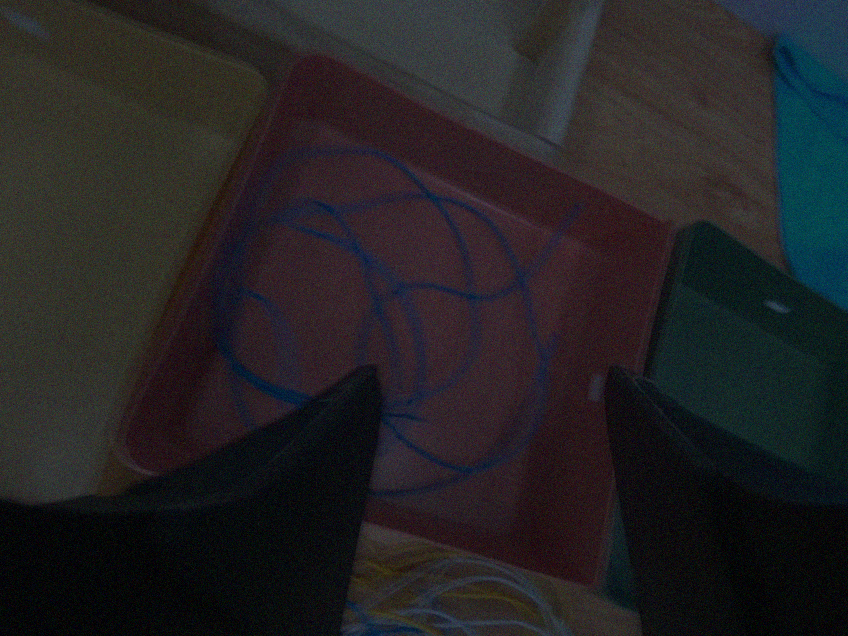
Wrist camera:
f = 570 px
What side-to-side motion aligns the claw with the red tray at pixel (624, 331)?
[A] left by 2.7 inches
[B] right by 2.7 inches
B
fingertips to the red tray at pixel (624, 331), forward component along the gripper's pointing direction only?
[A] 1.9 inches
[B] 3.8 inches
B
